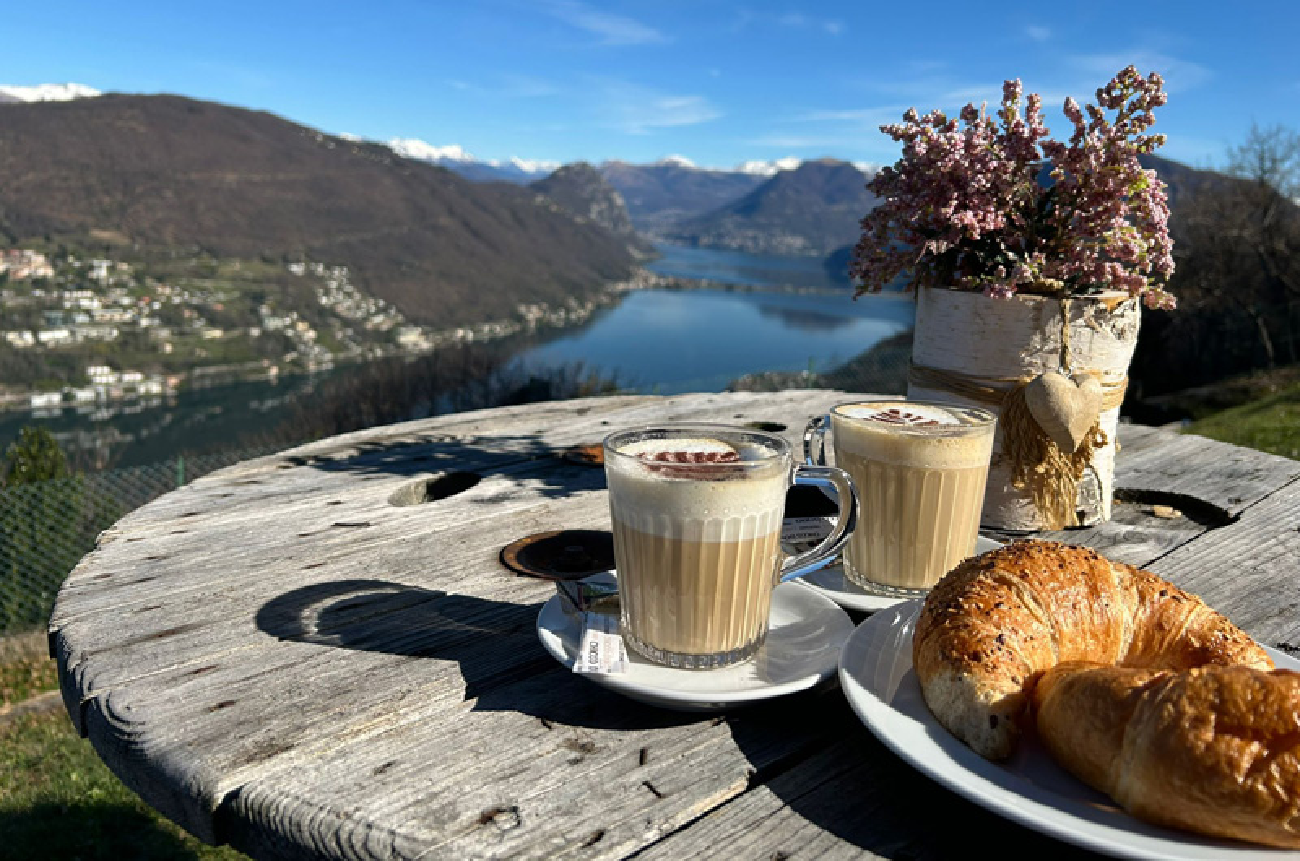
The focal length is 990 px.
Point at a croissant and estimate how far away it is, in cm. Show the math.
Location: (1052, 629)
Endpoints: (912, 652), (1217, 613)
Apparent span = sqrt((1217 - 912)^2 + (652 - 613)^2) = 307 px
Real span: about 13.1 cm
Depth = focal length * real span / apparent span = 990 * 13.1 / 307 = 42.2 cm
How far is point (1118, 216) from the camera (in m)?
0.674
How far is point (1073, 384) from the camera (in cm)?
67.1
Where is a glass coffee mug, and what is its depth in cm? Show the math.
Location: (706, 538)
Endpoints: (676, 665), (732, 428)
Apparent span = sqrt((732 - 676)^2 + (665 - 428)^2) = 244 px
Real span: about 11.9 cm
Depth = focal length * real span / apparent span = 990 * 11.9 / 244 = 48.3 cm
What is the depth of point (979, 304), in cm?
68.6
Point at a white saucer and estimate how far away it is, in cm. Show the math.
Location: (733, 684)
Endpoints: (551, 655), (837, 648)
Apparent span = sqrt((837 - 551)^2 + (655 - 648)^2) = 286 px
Real span: about 13.6 cm
Depth = focal length * real span / apparent span = 990 * 13.6 / 286 = 47.1 cm
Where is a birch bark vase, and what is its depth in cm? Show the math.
Location: (1014, 359)
Endpoints: (982, 294), (1092, 522)
Apparent span = sqrt((1092 - 982)^2 + (522 - 294)^2) = 253 px
Real span: about 17.7 cm
Depth = focal length * real span / apparent span = 990 * 17.7 / 253 = 69.3 cm
